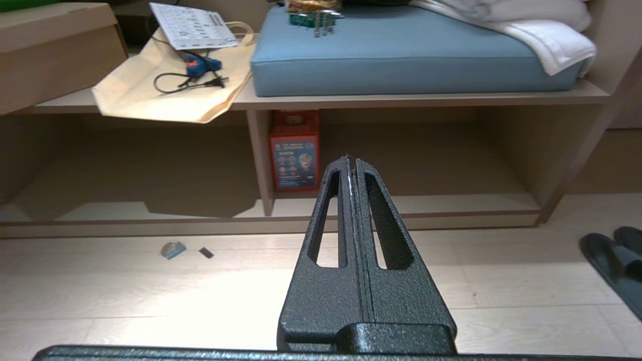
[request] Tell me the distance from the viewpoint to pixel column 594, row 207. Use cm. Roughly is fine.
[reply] 103 cm
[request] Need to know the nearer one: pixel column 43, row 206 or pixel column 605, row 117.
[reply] pixel column 605, row 117
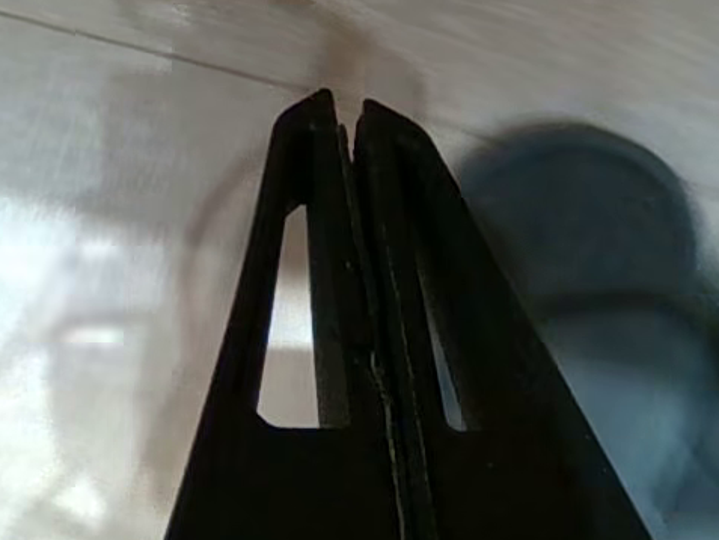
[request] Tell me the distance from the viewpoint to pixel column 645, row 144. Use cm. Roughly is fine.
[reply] 37 cm
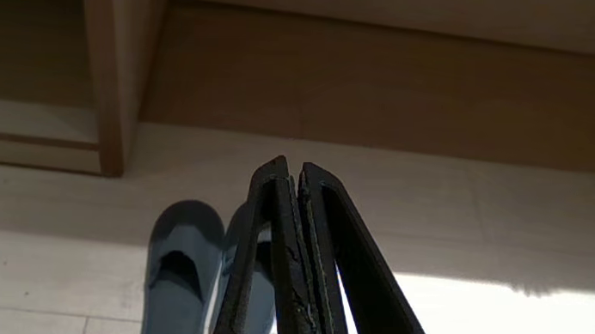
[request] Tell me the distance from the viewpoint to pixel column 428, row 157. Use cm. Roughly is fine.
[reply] 105 cm
